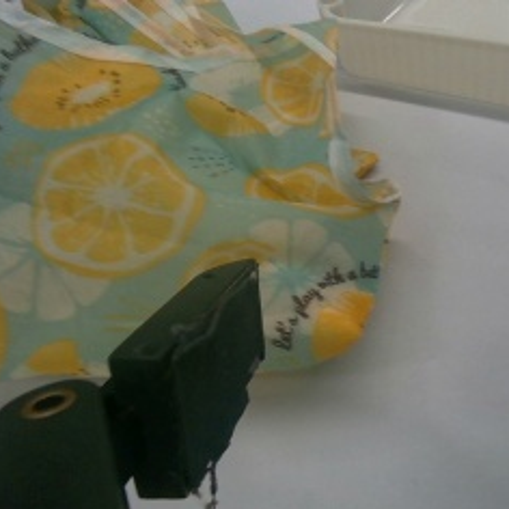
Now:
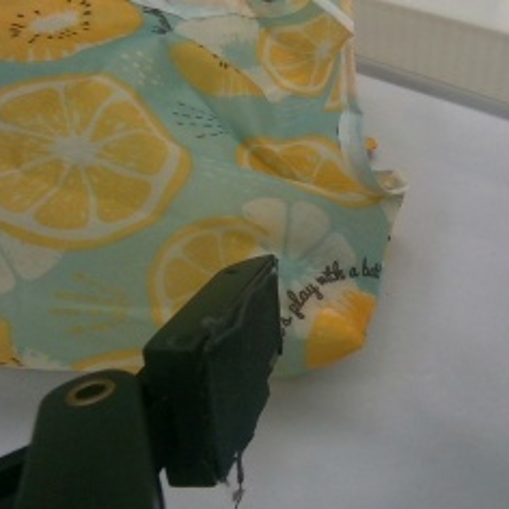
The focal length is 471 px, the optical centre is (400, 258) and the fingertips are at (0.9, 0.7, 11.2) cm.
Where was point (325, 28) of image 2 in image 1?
[317, 61]
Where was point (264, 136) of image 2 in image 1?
[268, 168]
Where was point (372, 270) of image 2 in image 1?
[370, 272]
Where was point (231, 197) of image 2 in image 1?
[240, 222]
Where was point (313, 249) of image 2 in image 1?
[314, 258]
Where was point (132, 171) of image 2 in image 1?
[158, 210]
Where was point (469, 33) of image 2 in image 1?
[469, 49]
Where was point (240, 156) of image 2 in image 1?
[249, 187]
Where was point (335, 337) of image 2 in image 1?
[335, 332]
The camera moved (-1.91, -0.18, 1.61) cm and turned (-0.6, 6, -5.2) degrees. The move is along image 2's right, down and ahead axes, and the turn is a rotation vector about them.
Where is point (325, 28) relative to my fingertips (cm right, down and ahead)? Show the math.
Same point in image 1: (317, 61)
Lens distortion: small
With the camera's turn undone = (317, 61) rotated by (0.6, -6, 5.2) degrees = (284, 41)
Parallax in x = 284 − 325 = -41 px
Pixels from centre = 284 − 400 = -116 px
Depth = (focal length × move right − pixels from centre × move ahead) / parallax = (471 × (-1.91) − (-116) × 1.61) / (-41) = (-899.61 − (-186.76)) / (-41) = -712.85 / (-41) = 17.4 cm
Right of the camera = (x − centre x) × depth / focal length = (325 − 400) × 17.4 / 471 = -2.8 cm
Down from the camera = (y − centre y) × depth / focal length = (28 − 258) × 17.4 / 471 = -8.5 cm
From the fingertips = (right, down, depth) − fingertips = (-2.8, -8.5, 17.4) − (0.9, 0.7, 11.2) = (-3.7, -9.2, 6.2) cm
Between the fingers? no
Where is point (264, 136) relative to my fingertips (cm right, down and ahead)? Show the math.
Same point in image 1: (268, 168)
Lens distortion: small
With the camera's turn undone = (268, 168) rotated by (0.6, -6, 5.2) degrees = (222, 145)
Parallax in x = 222 − 264 = -42 px
Pixels from centre = 222 − 400 = -178 px
Depth = (focal length × move right − pixels from centre × move ahead) / parallax = (471 × (-1.91) − (-178) × 1.61) / (-42) = (-899.61 − (-286.58)) / (-42) = -613.03 / (-42) = 14.6 cm
Right of the camera = (x − centre x) × depth / focal length = (264 − 400) × 14.6 / 471 = -4.2 cm
Down from the camera = (y − centre y) × depth / focal length = (136 − 258) × 14.6 / 471 = -3.8 cm
From the fingertips = (right, down, depth) − fingertips = (-4.2, -3.8, 14.6) − (0.9, 0.7, 11.2) = (-5.1, -4.5, 3.4) cm
Between the fingers? no
